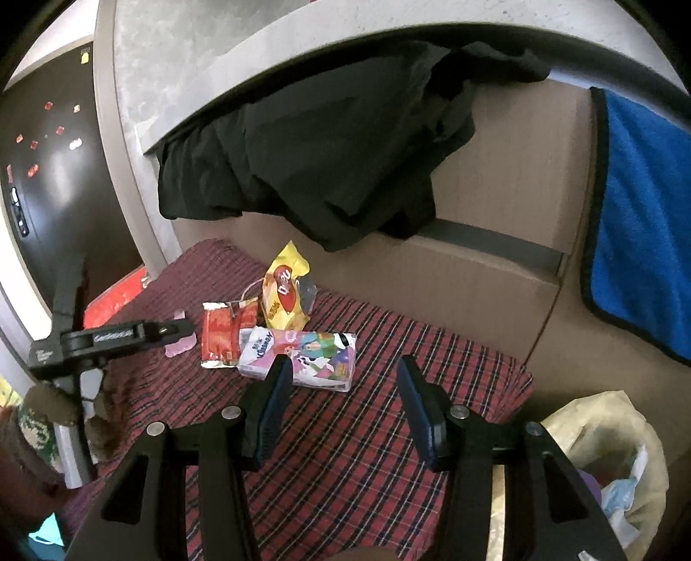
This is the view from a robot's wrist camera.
- please estimate depth for the spot at pixel x=494, y=98
Give it in inches. No need to be exact.
- Around 5 inches.
- camera to the black garment seen at x=324, y=172 distance pls
Give it in inches. No need to be exact.
- Around 8 inches.
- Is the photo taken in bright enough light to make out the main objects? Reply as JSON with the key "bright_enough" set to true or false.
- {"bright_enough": true}
- What's the front-to-back distance from the red wrapper seen at x=220, y=341 to the spot at pixel x=182, y=156, relative to the camera? Give it in inches. No need to be exact.
- Around 4 inches.
- Not the pixel distance, the real one: how far is the red wrapper seen at x=220, y=341 from the spot seen at x=311, y=357? Give it in inches. No need to be exact.
- Around 4 inches.
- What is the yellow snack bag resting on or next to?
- On the plaid cloth, next to the purple-and-white box
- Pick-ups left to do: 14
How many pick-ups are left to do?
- There are 14 pick-ups left to do.
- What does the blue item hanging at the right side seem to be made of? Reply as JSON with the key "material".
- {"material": "fabric"}
